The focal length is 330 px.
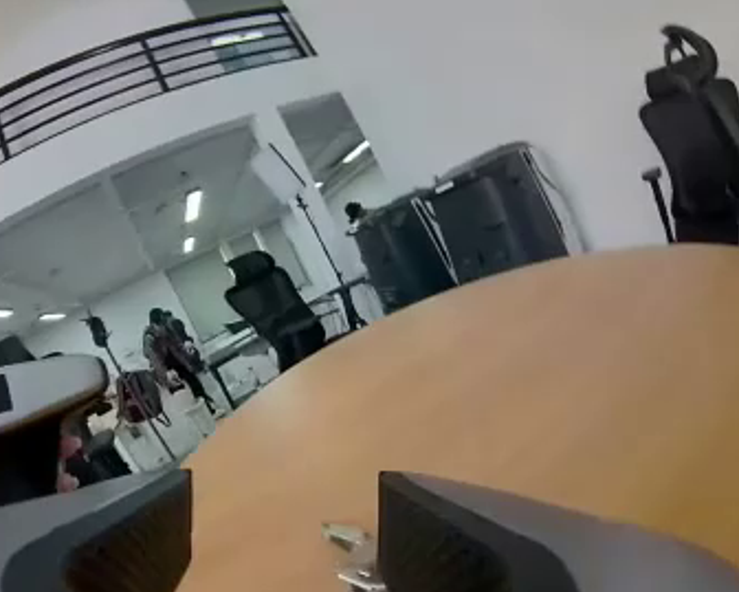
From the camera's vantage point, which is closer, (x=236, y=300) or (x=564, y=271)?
(x=564, y=271)

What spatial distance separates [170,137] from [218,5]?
98.57 inches

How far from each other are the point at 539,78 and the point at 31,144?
3.81 m

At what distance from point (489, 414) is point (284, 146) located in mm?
2963

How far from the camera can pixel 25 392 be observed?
95 mm

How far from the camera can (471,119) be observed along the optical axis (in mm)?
2334

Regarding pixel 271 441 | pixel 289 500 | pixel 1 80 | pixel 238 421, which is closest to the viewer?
pixel 289 500

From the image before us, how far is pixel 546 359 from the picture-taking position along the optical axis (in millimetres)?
445

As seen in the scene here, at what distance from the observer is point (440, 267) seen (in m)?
2.55

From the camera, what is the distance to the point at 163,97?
2.23 m

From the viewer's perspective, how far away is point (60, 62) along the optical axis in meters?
1.82

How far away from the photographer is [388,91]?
2711 millimetres

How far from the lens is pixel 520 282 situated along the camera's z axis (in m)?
0.74

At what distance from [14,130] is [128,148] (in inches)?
45.29

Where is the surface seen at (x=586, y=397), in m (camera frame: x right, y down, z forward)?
(0.244, 0.107, 0.350)

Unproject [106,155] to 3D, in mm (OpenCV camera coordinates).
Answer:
(-1974, -1151, 1969)

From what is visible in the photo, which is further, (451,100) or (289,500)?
(451,100)

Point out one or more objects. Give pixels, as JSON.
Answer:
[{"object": "table", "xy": [682, 370]}, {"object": "clip", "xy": [359, 584]}]
